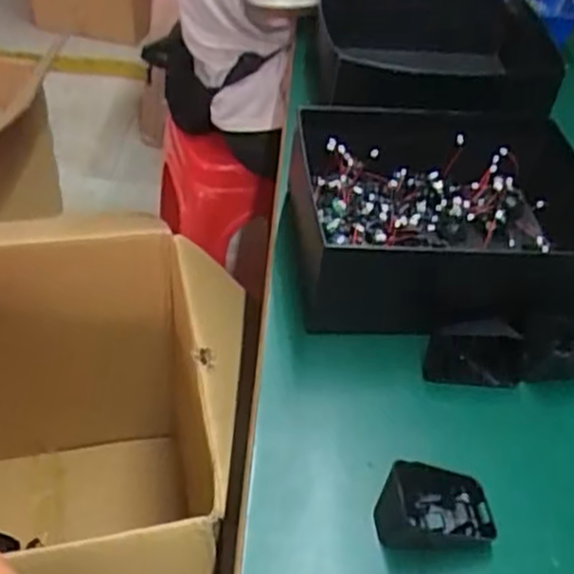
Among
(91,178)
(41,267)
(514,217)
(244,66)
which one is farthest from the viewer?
(91,178)

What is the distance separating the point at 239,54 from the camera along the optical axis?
92.8 cm

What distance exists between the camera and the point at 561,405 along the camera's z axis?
527 mm

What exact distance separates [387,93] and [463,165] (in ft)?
0.393

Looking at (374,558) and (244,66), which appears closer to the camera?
(374,558)

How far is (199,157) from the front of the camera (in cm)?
106.8

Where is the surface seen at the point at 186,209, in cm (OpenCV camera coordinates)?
(-16.5, -12.6, 118.7)

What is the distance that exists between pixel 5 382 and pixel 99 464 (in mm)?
194

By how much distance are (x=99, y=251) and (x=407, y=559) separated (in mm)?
489

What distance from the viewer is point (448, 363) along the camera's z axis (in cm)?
53.9

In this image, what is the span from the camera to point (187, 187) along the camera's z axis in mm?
1134

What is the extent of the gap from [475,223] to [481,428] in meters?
0.200

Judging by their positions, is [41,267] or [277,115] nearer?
[41,267]

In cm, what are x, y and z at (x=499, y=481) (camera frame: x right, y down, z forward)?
(13.6, 12.5, 47.9)

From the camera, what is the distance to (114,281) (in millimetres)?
819

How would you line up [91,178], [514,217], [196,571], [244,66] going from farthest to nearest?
[91,178] → [244,66] → [514,217] → [196,571]

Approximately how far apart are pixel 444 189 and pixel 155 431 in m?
0.577

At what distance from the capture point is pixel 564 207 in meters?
0.652

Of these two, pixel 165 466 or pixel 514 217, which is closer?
pixel 514 217

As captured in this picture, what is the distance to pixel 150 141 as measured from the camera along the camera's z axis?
5.414 feet

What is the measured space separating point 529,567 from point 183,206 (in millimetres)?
853

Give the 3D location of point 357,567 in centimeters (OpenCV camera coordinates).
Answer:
(4.2, 16.7, 44.4)

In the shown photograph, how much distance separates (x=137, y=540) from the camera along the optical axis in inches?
22.63
